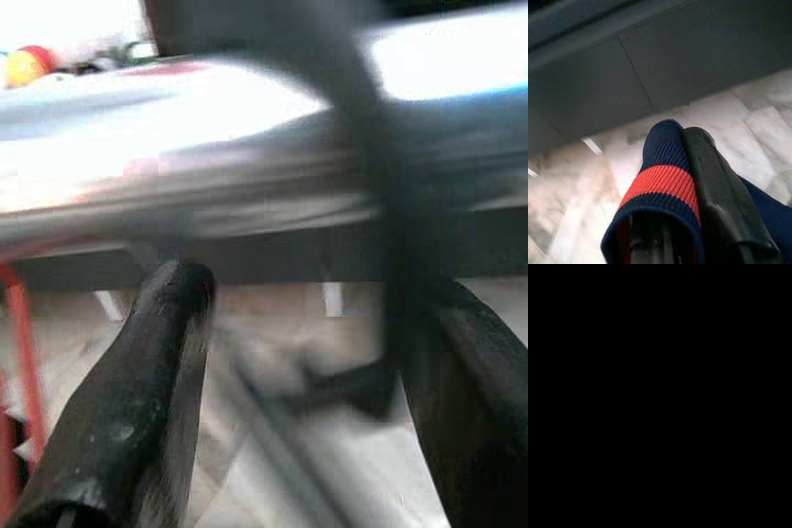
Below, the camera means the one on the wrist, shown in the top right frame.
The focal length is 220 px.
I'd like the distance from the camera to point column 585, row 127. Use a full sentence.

The image puts point column 585, row 127 at a depth of 847 millimeters.

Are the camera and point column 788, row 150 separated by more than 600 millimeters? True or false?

True

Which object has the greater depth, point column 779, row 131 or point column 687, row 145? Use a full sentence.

Between point column 779, row 131 and point column 687, row 145, the more distant from the lens is point column 779, row 131.

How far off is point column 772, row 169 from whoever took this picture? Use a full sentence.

Relative to the camera, point column 772, row 169 sits at a depth of 782 millimeters.

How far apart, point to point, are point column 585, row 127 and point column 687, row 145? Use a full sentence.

In the real scene, point column 585, row 127 and point column 687, row 145 are separated by 824 millimeters, point to point.

